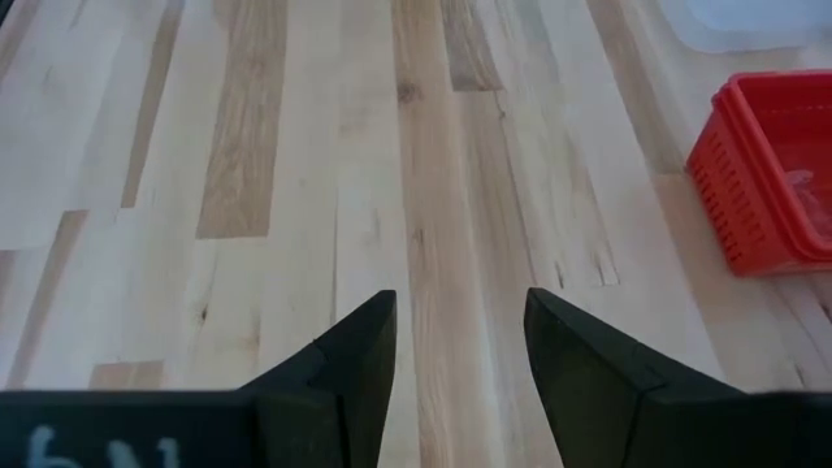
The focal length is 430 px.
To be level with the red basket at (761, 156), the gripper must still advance 12.9cm.
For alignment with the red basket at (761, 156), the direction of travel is right.
